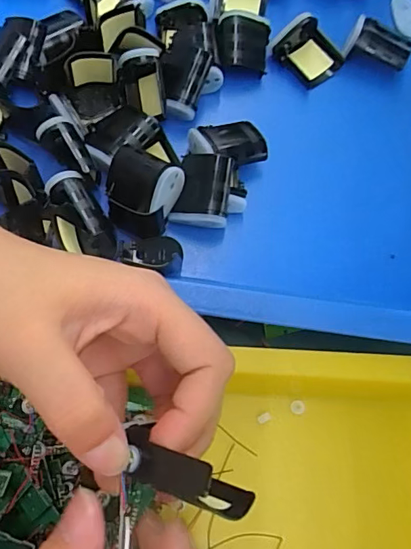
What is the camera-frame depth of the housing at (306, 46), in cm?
32.1
